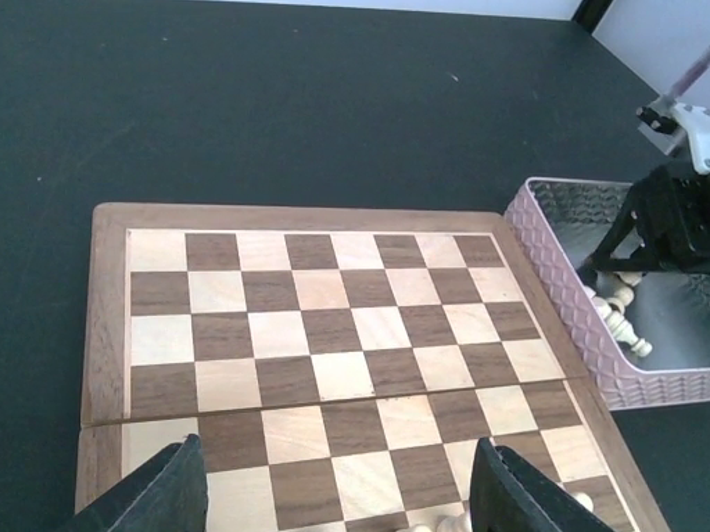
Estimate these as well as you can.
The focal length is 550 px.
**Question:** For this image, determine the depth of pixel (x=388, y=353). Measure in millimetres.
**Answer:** ~307 mm

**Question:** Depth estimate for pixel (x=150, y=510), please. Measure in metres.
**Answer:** ~0.067 m

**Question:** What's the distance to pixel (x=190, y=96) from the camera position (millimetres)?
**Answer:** ~452 mm

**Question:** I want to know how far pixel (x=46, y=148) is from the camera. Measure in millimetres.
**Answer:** ~371 mm

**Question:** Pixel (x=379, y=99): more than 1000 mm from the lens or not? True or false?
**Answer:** false

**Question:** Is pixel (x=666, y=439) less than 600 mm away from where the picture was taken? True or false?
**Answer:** true

